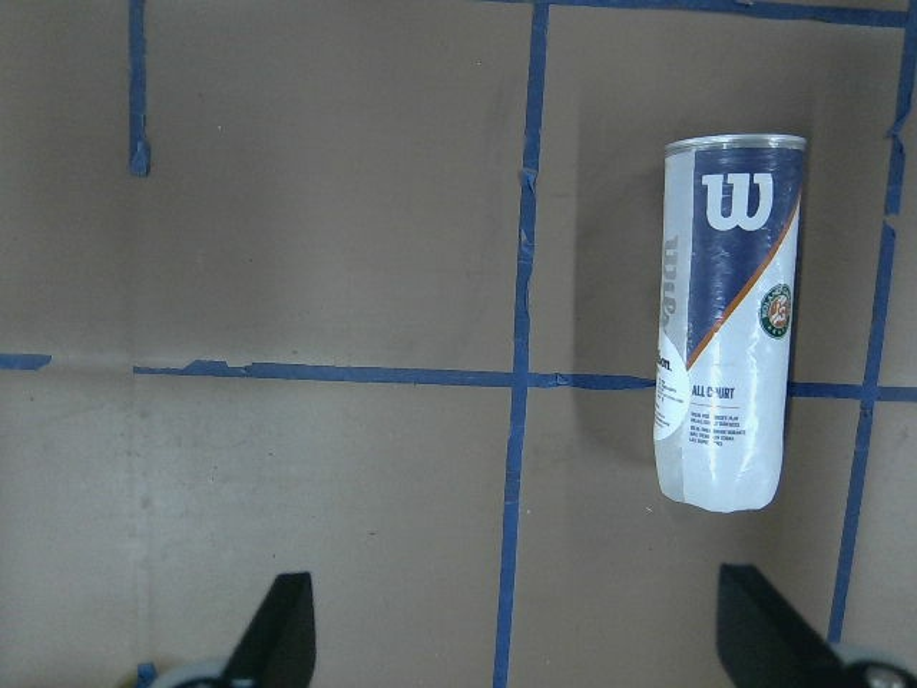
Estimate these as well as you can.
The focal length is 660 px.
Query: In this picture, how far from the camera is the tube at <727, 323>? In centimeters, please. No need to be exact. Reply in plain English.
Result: The camera is separated from the tube at <727, 323> by 37 cm.
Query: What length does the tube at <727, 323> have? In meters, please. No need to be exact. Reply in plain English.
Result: The estimate for the length of the tube at <727, 323> is 0.21 m.
